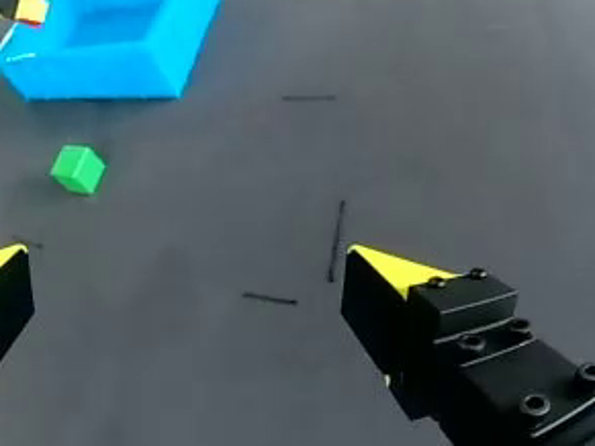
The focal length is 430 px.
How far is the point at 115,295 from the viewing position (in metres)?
0.300

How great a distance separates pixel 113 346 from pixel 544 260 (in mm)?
290

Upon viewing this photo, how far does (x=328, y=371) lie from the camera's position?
0.825 ft

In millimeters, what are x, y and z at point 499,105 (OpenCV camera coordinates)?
(159, -78, 299)

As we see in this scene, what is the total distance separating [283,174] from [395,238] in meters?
0.096

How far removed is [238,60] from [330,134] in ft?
0.417

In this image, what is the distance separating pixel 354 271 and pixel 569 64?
307 millimetres

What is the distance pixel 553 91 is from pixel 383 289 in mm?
286

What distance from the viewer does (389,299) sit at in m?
0.098

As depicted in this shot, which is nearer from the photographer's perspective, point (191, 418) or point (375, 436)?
point (375, 436)

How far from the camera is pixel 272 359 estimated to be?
0.261 m

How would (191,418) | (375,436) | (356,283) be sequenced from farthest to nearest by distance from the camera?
(191,418)
(375,436)
(356,283)

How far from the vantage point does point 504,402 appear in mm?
59

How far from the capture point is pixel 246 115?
34.8 centimetres

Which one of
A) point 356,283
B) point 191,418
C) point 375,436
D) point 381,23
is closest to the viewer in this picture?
point 356,283

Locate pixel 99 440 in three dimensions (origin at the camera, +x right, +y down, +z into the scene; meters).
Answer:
(-0.120, 0.159, 0.250)

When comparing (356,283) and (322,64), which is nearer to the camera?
(356,283)

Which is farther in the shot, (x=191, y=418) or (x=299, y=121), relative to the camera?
(x=299, y=121)

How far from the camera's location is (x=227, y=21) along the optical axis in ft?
1.333

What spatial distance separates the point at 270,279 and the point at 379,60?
199 millimetres

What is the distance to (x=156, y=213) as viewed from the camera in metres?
0.325

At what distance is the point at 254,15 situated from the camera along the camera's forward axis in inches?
15.87

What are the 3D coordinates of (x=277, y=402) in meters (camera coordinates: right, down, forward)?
(-0.007, 0.110, 0.249)
